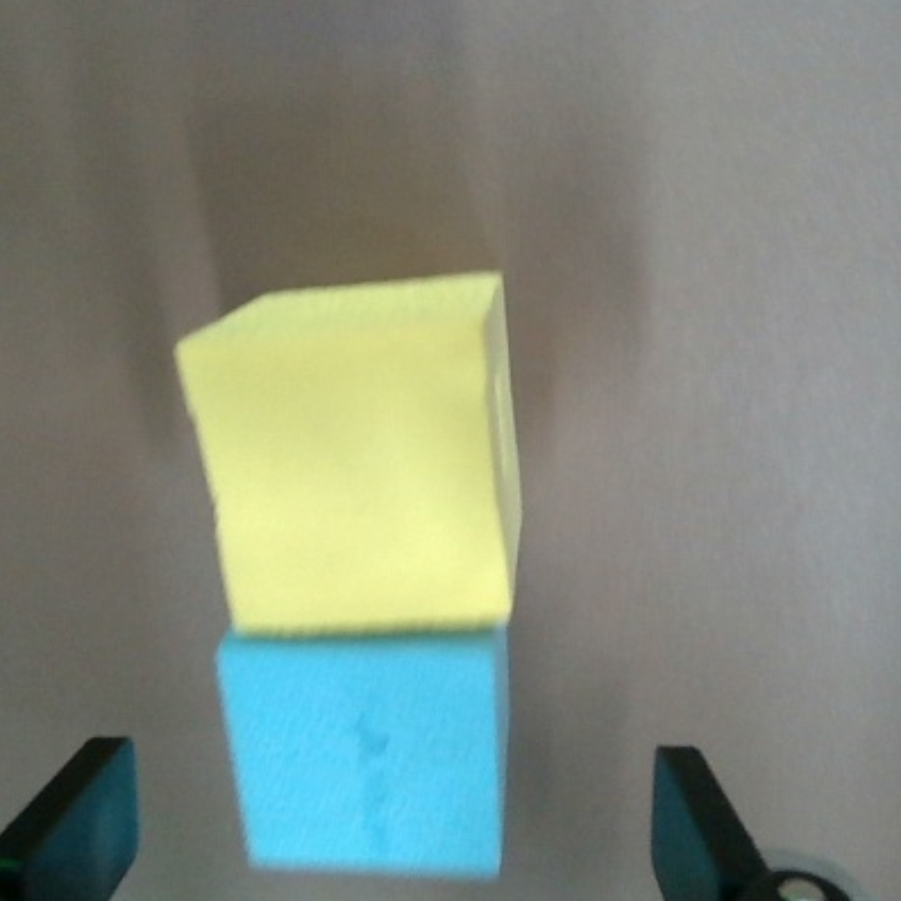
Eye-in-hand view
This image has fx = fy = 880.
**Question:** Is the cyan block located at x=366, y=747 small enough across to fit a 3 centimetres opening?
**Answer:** Nope.

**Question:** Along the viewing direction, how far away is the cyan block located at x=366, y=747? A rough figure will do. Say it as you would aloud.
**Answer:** Eighteen centimetres.

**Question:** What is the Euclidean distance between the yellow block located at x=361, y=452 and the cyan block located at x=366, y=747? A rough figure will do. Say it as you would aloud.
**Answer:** Seven centimetres.

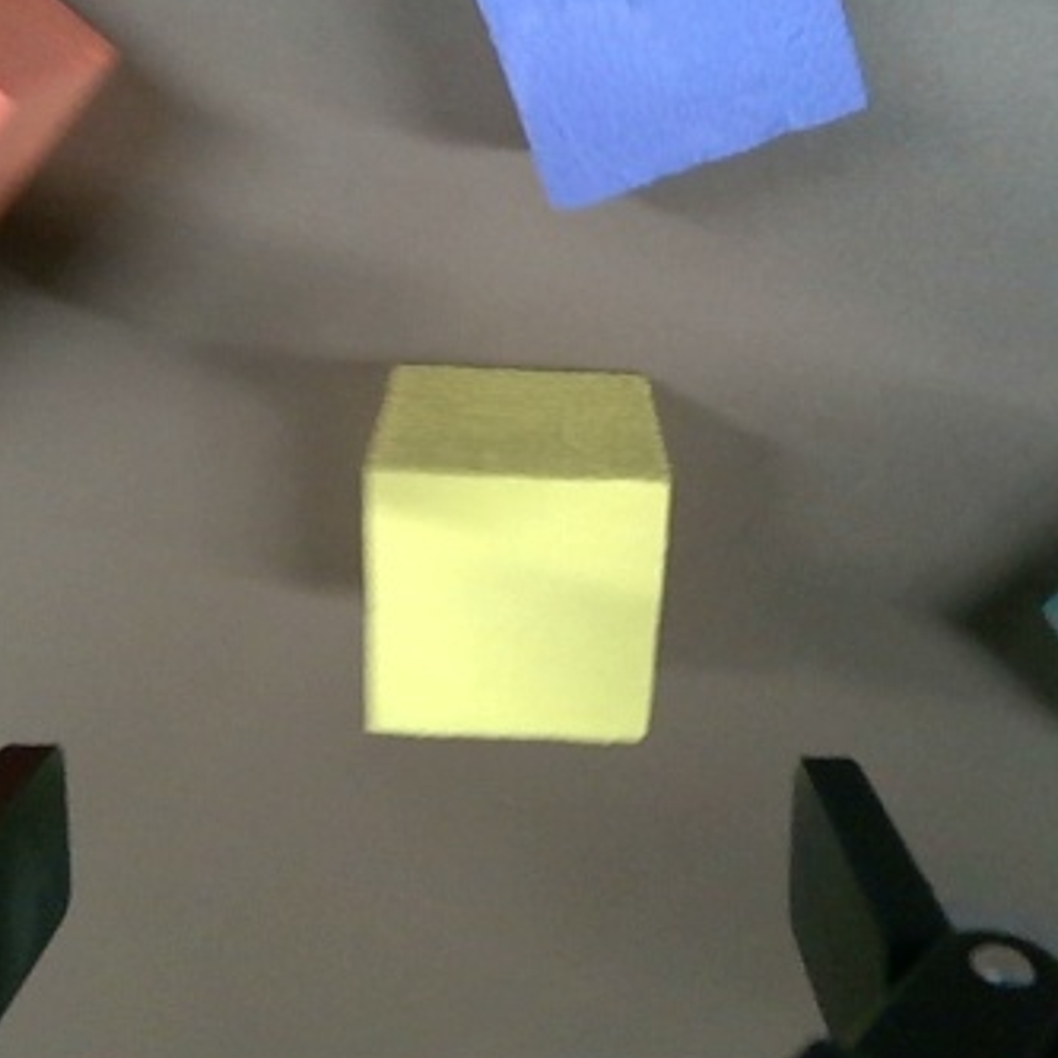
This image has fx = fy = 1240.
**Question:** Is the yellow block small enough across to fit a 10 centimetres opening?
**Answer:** Yep.

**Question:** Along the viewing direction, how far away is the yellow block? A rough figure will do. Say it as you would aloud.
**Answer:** Twenty-four centimetres.

